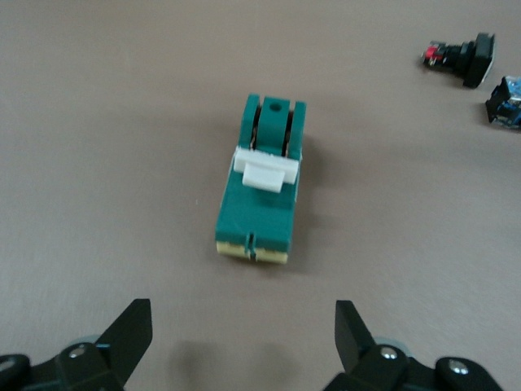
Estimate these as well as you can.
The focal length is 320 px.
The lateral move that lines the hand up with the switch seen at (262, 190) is 1 cm right.
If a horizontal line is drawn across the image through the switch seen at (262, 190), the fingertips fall below it.
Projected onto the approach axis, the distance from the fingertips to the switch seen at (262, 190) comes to 3 cm.
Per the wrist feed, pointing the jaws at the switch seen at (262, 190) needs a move up.
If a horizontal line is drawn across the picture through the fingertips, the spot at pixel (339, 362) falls below it.
